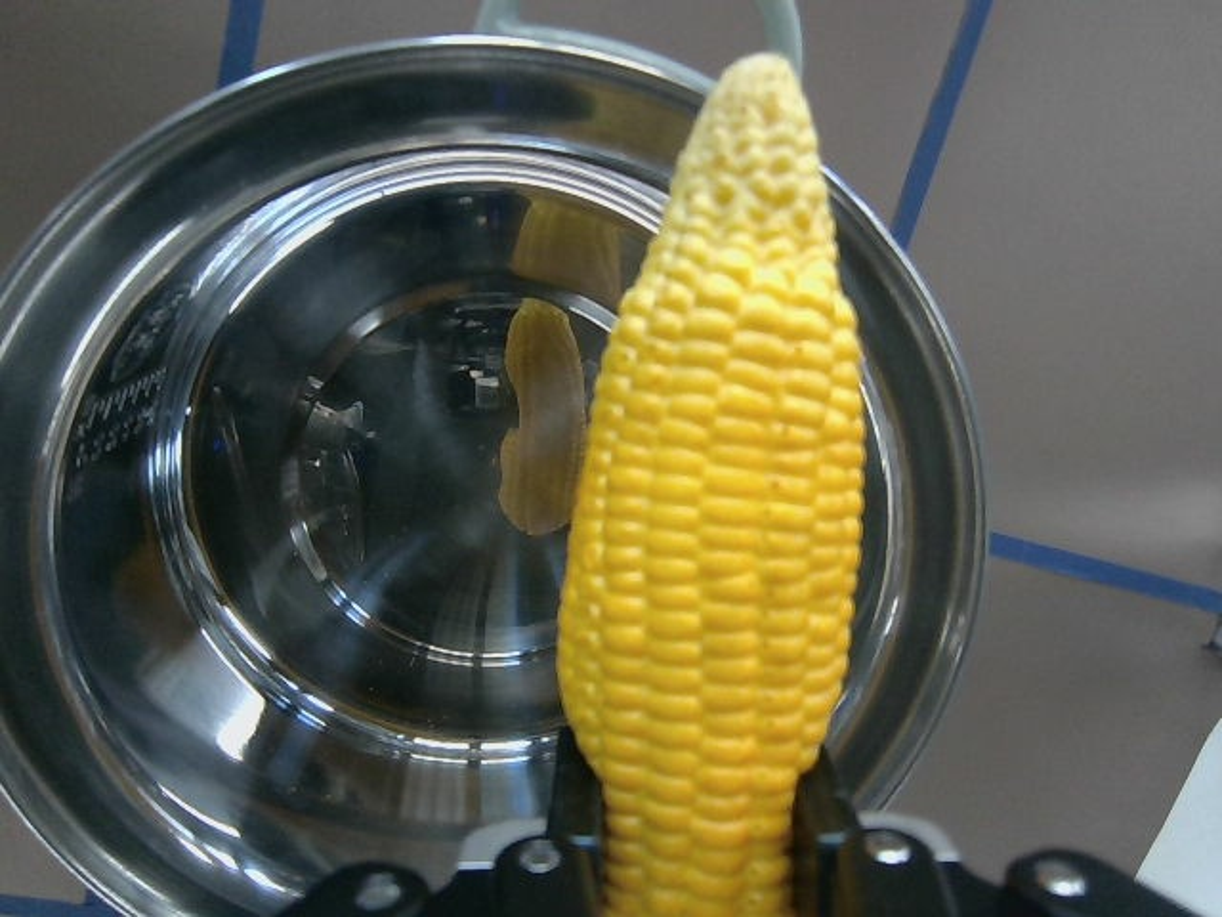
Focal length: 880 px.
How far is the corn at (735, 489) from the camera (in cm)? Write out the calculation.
Physical span ≈ 4.0 cm
Endpoints: (584, 472), (861, 504)
Span in the image = √((861 − 584)² + (504 − 472)²) = 279 px
Distance = focal length × physical span / span in the image = 880 × 4.0 / 279 = 12.6 cm
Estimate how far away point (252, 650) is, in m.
0.281
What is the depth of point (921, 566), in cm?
23.3
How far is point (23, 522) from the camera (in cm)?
18.8
